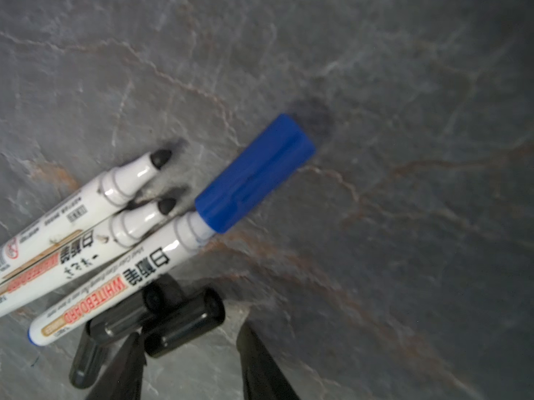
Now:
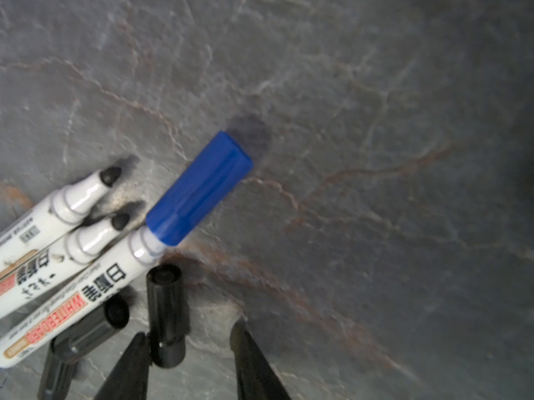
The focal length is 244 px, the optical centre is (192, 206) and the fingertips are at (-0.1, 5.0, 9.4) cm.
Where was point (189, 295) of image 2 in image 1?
[229, 288]
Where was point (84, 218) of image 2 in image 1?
[129, 202]
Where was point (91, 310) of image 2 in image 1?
[130, 295]
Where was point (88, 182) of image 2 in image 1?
[138, 164]
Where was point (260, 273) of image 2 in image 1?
[309, 270]
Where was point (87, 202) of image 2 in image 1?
[135, 184]
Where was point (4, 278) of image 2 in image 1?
[48, 257]
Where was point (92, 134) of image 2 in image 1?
[143, 117]
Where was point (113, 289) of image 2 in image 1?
[154, 274]
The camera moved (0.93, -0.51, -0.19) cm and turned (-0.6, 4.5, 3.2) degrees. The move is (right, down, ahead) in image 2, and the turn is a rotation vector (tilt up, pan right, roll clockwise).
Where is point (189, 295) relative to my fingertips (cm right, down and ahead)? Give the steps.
In image 1: (229, 288)
Lens distortion: small
Corrected for the turn = (229, 288) rotated by (0.6, -4.5, -3.2) degrees = (214, 283)
Shift in x = 214 - 189 = 25 px
Pixels from centre = 214 - 192 = 22 px
Depth = (focal length * move right - pixels from centre * move ahead) / shift = (244 * 0.93 - 22 * (-0.19)) / 25 = (226.92 - (-4.18)) / 25 = 231.1 / 25 = 9.2 cm
Right of the camera ≈ -0.1 cm
Down from the camera ≈ 3.1 cm
From the fingertips = (right, down, depth) - fingertips = (-0.1, 3.1, 9.2) - (-0.1, 5.0, 9.4) = (0.0, -1.9, -0.2) cm
Between the fingers? maybe
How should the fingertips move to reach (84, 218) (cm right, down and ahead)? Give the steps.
In image 1: (129, 202)
Lens distortion: small
Corrected for the turn = (129, 202) rotated by (0.6, -4.5, -3.2) degrees = (108, 203)
Shift in x = 108 - 84 = 24 px
Pixels from centre = 108 - 192 = -84 px
Depth = (focal length * move right - pixels from centre * move ahead) / shift = (244 * 0.93 - (-84) * (-0.19)) / 24 = (226.92 - 15.96) / 24 = 210.96 / 24 = 8.8 cm
Right of the camera = (x - centre x) * depth / focal length = (84 - 192) * 8.8 / 244 = -3.9 cm
Down from the camera = (y - centre y) * depth / focal length = (218 - 206) * 8.8 / 244 = 0.4 cm
From the fingertips = (right, down, depth) - fingertips = (-3.9, 0.4, 8.8) - (-0.1, 5.0, 9.4) = (-3.8, -4.6, -0.6) cm
Between the fingers? no
